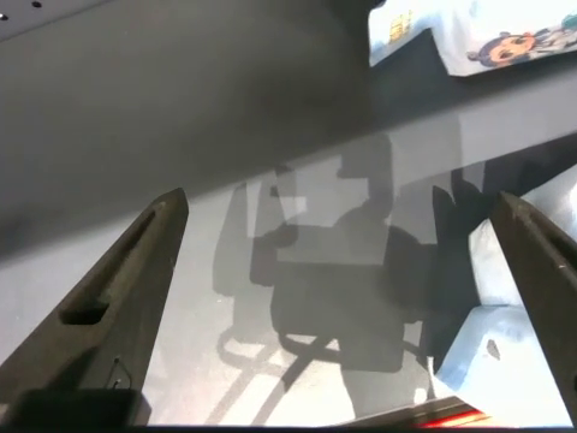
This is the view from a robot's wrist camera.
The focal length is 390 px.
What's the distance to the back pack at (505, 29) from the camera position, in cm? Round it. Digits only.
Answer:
17
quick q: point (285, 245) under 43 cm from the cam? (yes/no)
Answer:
yes
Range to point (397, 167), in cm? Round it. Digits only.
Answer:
22
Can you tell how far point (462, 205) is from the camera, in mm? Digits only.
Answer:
205
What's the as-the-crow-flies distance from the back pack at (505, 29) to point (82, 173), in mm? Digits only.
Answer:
254
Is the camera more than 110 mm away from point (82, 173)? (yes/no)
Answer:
yes
